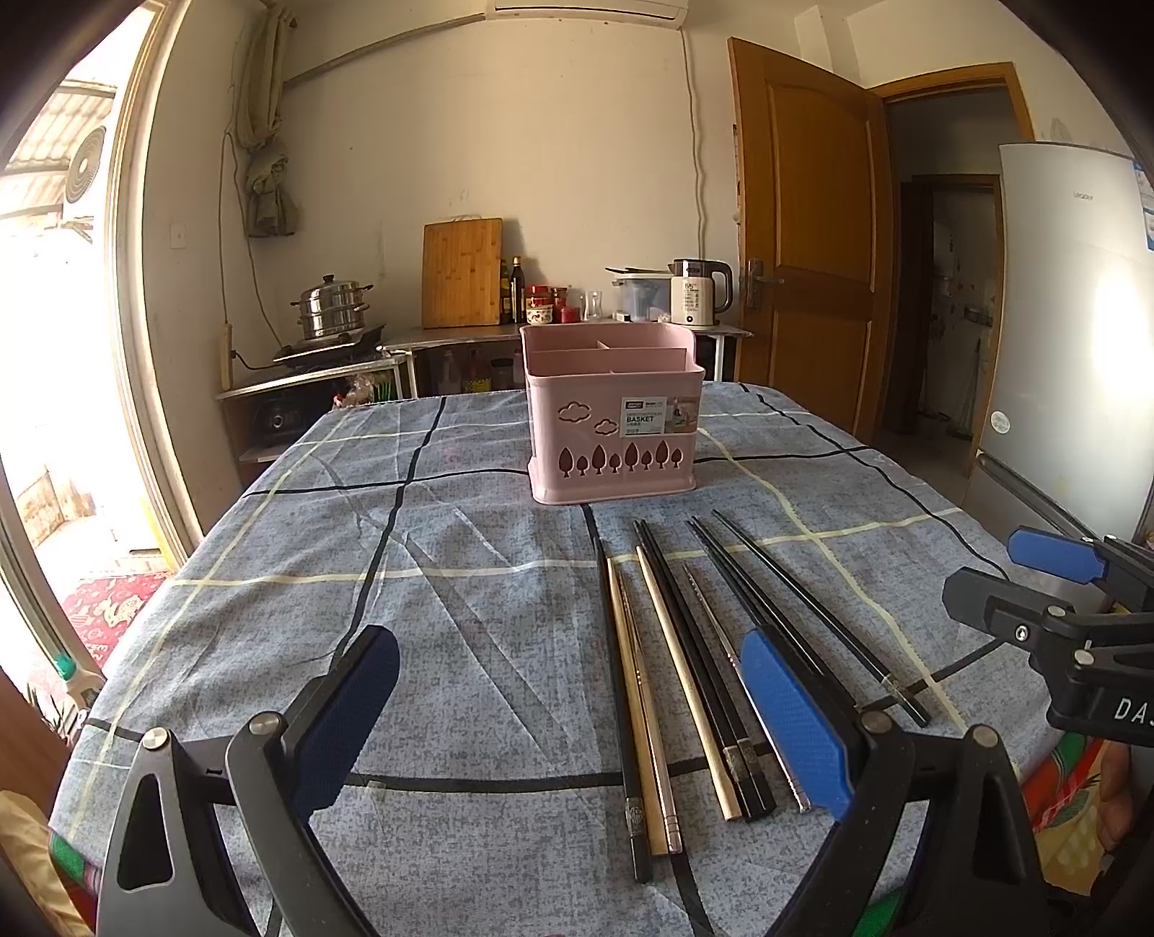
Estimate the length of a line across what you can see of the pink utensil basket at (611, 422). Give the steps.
True size ≈ 14.4 cm
Edges: (528, 415), (700, 407)
Size in the image = √((700 - 528)² + (415 - 407)²) = 172 px
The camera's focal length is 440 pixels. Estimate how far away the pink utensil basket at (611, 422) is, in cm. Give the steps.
Depth = focal length × true size / size in the image = 440 × 14.4 / 172 = 36.8 cm
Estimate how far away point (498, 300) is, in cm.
154.4
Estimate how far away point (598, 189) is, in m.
1.441
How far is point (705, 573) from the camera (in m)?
0.289
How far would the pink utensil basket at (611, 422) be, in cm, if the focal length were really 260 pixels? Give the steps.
Depth = focal length × true size / size in the image = 260 × 14.4 / 172 = 21.8 cm
